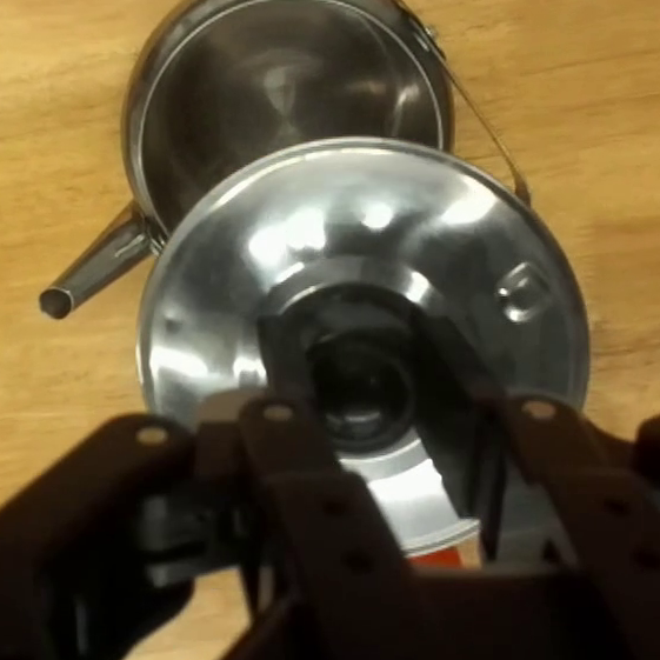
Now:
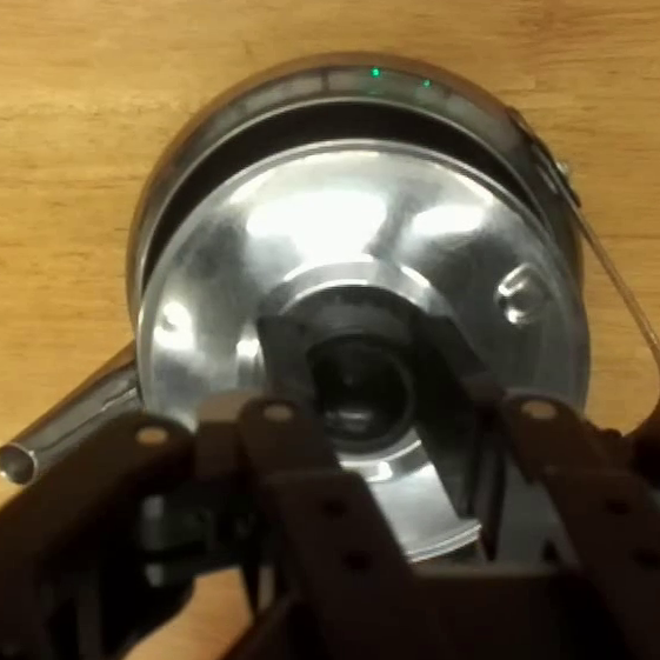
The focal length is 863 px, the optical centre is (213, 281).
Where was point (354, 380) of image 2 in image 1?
moved
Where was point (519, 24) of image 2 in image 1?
out of view
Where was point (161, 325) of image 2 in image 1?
moved
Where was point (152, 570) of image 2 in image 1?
on the gripper
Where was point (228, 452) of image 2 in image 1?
on the gripper
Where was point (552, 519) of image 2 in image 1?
on the gripper
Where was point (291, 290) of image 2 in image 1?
moved
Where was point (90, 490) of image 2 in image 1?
on the gripper
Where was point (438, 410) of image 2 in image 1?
on the gripper
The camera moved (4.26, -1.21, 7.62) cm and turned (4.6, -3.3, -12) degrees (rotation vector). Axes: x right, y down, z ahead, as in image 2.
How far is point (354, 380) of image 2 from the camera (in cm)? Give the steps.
In image 1: it moved, so can't triangulate
Depth by eye ~ 17.3 cm
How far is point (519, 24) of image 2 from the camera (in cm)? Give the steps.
In image 1: out of view, so can't triangulate
Depth by eye ~ 24.5 cm
